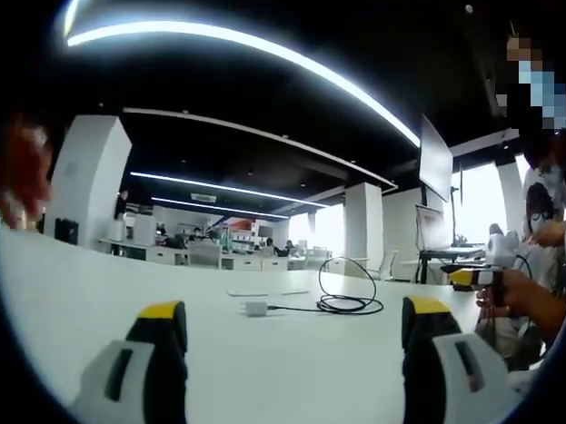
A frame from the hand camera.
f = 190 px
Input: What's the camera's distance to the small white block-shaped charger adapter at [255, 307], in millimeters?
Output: It's roughly 398 mm from the lens.
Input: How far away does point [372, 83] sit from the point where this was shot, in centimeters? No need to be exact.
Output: Somewhere near 205 cm.
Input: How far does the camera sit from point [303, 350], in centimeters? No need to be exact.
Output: Looks like 25 cm.
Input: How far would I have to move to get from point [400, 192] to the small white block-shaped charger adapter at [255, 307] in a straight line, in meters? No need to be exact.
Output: Roughly 6.82 m in a straight line.
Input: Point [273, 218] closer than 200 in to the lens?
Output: Nope.
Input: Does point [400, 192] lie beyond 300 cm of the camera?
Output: Yep.
